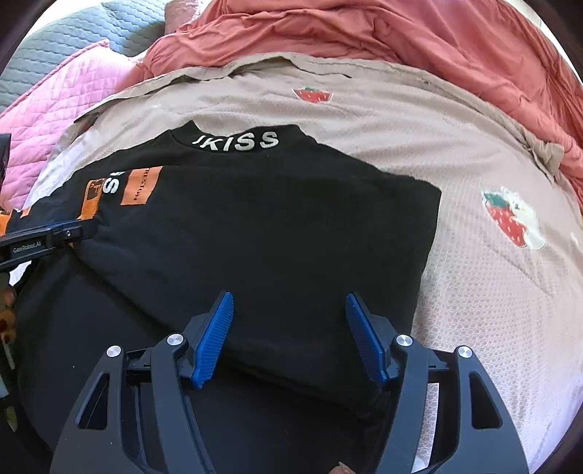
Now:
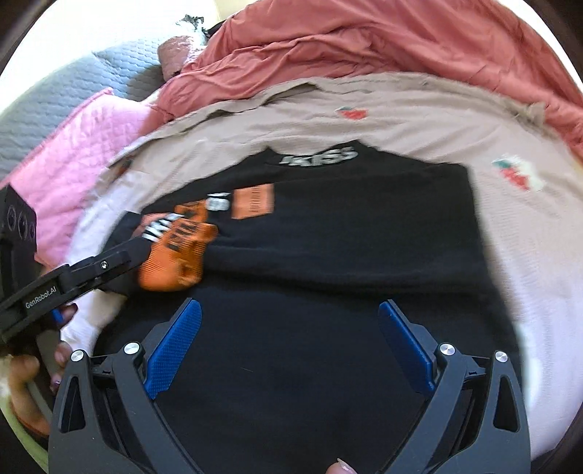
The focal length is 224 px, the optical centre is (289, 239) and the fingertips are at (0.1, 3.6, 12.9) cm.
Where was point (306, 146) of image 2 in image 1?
[234, 126]
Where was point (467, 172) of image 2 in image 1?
[438, 197]
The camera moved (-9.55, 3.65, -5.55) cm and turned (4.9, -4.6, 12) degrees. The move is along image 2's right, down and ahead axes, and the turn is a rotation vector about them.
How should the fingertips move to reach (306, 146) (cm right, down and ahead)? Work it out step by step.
Match in image 1: (234, 126)
Lens distortion: too large to triangulate
Estimated depth ≈ 30.5 cm
Right of the camera ≈ 2.5 cm
Down from the camera ≈ -13.6 cm
From the fingertips = (right, down, depth) - fingertips = (2.5, -13.6, 30.5) - (0.1, 3.6, 12.9) = (2.4, -17.2, 17.6) cm
Would closing now pinch that exact spot? no
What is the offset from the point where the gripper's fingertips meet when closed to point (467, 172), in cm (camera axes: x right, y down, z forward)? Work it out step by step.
Match in image 1: (438, 197)
Lens distortion: too large to triangulate
Estimated depth ≈ 19.5 cm
Right of the camera ≈ 21.2 cm
Down from the camera ≈ -8.0 cm
From the fingertips = (right, down, depth) - fingertips = (21.2, -8.0, 19.5) - (0.1, 3.6, 12.9) = (21.1, -11.6, 6.6) cm
Would closing now pinch that exact spot? no
